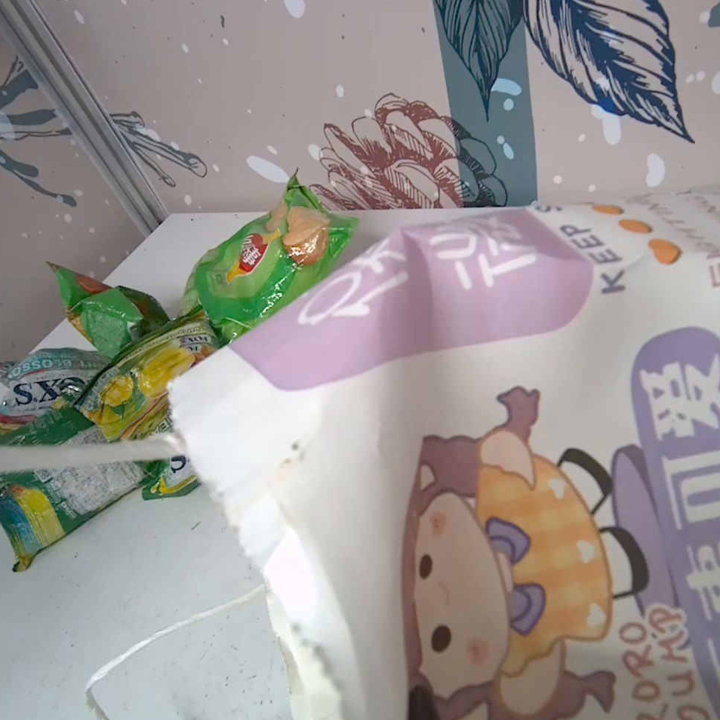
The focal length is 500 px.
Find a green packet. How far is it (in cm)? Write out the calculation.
Location: (264, 268)
Opposite edges: (207, 316), (326, 210)
Size in pixels = √((326 − 207)² + (316 − 210)²) = 159 px
Physical size ≈ 14.4 cm
Depth = focal length × physical size / size in pixels = 500 × 14.4 / 159 = 45.3 cm
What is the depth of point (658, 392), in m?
0.12
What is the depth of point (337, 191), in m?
0.65
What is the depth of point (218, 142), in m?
0.68
